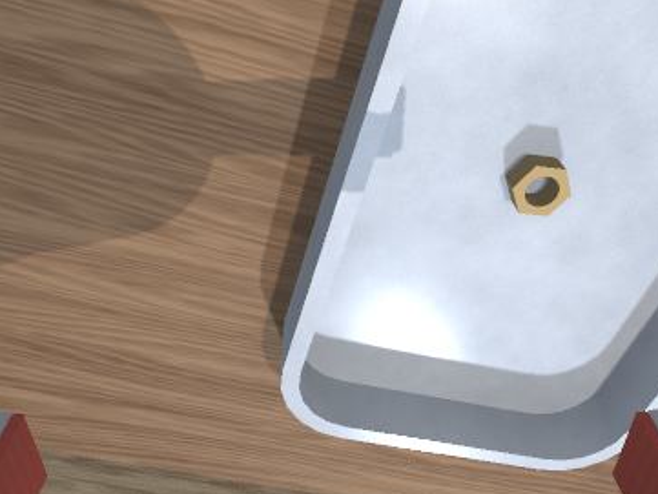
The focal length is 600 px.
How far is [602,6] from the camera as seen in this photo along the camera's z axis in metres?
0.193

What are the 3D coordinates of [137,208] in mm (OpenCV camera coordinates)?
(-74, -15, 231)

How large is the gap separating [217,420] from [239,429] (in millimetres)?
12

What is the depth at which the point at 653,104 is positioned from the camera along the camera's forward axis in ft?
0.697

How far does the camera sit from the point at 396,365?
0.910 ft

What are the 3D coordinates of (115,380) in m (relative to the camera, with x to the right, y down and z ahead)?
(-0.100, 0.062, 0.280)

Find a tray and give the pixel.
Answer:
[589, 82]

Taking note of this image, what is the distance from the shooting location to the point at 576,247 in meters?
0.245

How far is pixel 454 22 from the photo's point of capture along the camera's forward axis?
19.4 cm

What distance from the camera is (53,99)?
206 mm

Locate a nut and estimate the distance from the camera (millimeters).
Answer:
(544, 195), 226 millimeters

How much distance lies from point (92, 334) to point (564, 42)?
22.0 centimetres

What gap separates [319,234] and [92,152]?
0.288 ft

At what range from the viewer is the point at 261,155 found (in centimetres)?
22.1

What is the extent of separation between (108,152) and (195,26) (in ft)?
0.187

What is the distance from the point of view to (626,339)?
0.899 ft
